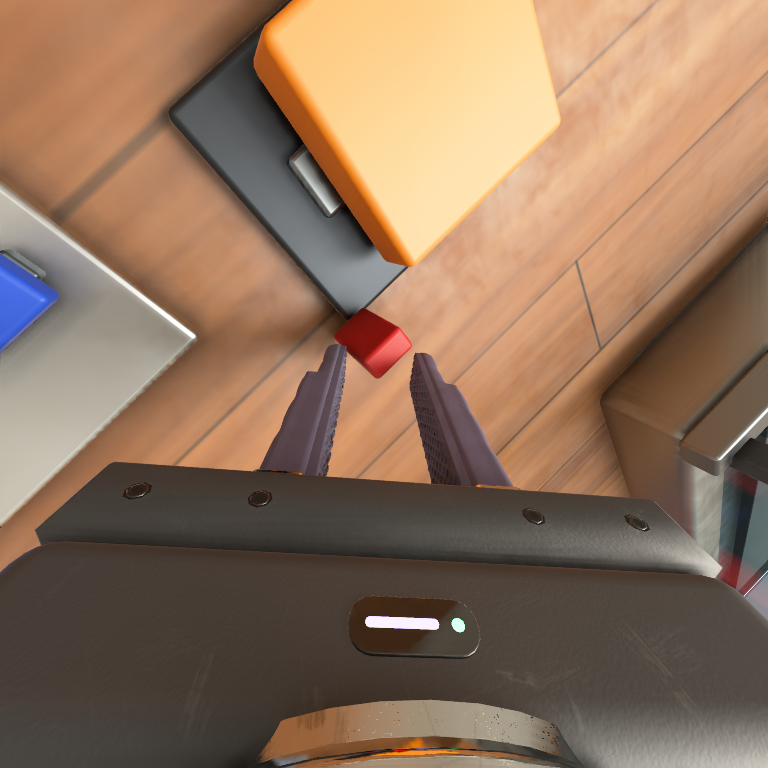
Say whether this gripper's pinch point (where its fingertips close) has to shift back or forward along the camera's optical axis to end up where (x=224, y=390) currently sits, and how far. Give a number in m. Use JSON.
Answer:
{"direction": "forward", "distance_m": 0.021}

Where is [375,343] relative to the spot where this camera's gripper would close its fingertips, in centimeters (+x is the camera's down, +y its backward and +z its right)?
(-1.2, 1.8, -0.2)

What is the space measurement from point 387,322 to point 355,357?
2.8 centimetres

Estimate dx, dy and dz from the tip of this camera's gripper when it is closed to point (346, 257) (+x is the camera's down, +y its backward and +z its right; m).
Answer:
(-0.070, -0.007, -0.021)

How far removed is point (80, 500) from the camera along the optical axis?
0.064 meters

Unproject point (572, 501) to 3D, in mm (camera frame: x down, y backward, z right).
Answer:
(28, -80, 44)

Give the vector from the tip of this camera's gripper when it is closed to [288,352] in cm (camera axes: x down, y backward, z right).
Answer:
(-1.2, -2.9, -6.4)

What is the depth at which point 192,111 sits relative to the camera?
158mm

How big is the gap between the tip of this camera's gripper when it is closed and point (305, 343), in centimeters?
6.4

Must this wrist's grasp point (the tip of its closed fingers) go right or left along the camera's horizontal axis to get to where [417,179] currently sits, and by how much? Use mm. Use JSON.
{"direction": "right", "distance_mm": 20}

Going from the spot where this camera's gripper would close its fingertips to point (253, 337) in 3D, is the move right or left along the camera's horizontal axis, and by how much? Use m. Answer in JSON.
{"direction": "left", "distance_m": 0.083}

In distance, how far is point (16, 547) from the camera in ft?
0.696

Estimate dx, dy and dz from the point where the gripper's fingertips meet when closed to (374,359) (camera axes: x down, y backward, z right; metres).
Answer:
(-0.003, 0.020, -0.002)

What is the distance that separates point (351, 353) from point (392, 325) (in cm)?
3.0

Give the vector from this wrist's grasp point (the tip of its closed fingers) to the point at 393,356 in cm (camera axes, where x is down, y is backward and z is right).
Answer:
(-0.5, 1.5, 0.9)

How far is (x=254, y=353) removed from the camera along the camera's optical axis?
0.747 ft

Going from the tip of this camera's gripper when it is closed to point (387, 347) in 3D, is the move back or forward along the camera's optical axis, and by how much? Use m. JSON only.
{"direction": "back", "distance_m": 0.020}

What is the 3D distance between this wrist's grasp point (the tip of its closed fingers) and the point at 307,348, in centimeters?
6.4

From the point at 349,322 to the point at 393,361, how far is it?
52mm

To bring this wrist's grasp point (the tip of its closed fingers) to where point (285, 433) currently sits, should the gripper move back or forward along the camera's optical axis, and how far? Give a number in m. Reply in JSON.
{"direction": "back", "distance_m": 0.097}
